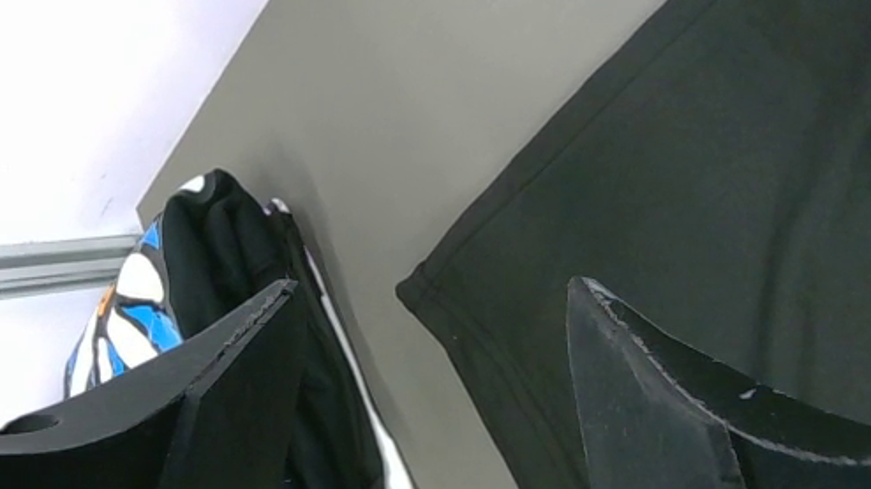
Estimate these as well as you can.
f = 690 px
Relative to the end effector, the black cloth at 766,172 falls on the right.
Along where the gripper points, the separation between its tips and the black cloth at 766,172 is 7.5 cm.
